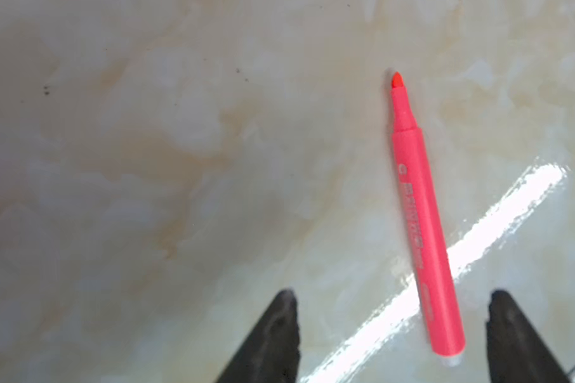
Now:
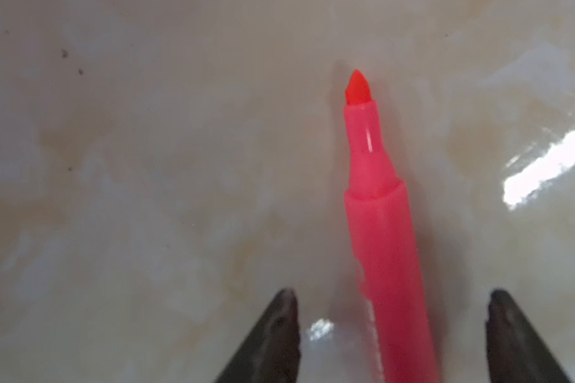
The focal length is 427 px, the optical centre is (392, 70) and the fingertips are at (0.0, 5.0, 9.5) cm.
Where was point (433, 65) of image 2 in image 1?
[429, 72]
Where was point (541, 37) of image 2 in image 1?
[478, 57]
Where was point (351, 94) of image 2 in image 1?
[394, 82]
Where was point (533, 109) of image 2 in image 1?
[477, 92]
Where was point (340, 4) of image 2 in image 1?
[384, 43]
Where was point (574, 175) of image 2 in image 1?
[498, 124]
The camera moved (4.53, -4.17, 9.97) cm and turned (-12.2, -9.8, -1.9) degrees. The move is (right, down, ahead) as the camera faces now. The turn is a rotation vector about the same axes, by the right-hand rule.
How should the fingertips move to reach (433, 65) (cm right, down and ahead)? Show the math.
In image 1: (429, 72)
Lens distortion: small
With the camera's turn undone = (429, 72) rotated by (12.2, 9.8, 1.9) degrees = (508, -19)
Shift in y = -19 − 65 = -84 px
Pixels from centre = -19 − 70 = -89 px
Depth = (focal length × move down − pixels from centre × move ahead) ÷ shift = (427 × (-4.17) − (-89) × 9.97) ÷ (-84) = (-1780.59 − (-887.33)) ÷ (-84) = -893.26 ÷ (-84) = 10.6 cm
Right of the camera = (x − centre x) × depth ÷ focal length = (433 − 392) × 10.6 ÷ 427 = 1.0 cm
Down from the camera = (y − centre y) × depth ÷ focal length = (65 − 70) × 10.6 ÷ 427 = -0.1 cm
From the fingertips = (right, down, depth) − fingertips = (1.0, -0.1, 10.6) − (0.0, 5.0, 9.5) = (1.0, -5.1, 1.1) cm
Between the fingers? no
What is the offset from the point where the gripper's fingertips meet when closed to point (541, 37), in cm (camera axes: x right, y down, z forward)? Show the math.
In image 1: (478, 57)
Lens distortion: small
With the camera's turn undone = (478, 57) rotated by (12.2, 9.8, 1.9) degrees = (564, -35)
Shift in y = -35 − 37 = -72 px
Pixels from centre = -35 − 70 = -105 px
Depth = (focal length × move down − pixels from centre × move ahead) ÷ shift = (427 × (-4.17) − (-105) × 9.97) ÷ (-72) = (-1780.59 − (-1046.85)) ÷ (-72) = -733.74 ÷ (-72) = 10.2 cm
Right of the camera = (x − centre x) × depth ÷ focal length = (541 − 392) × 10.2 ÷ 427 = 3.6 cm
Down from the camera = (y − centre y) × depth ÷ focal length = (37 − 70) × 10.2 ÷ 427 = -0.8 cm
From the fingertips = (right, down, depth) − fingertips = (3.6, -0.8, 10.2) − (0.0, 5.0, 9.5) = (3.6, -5.8, 0.7) cm
Between the fingers? no
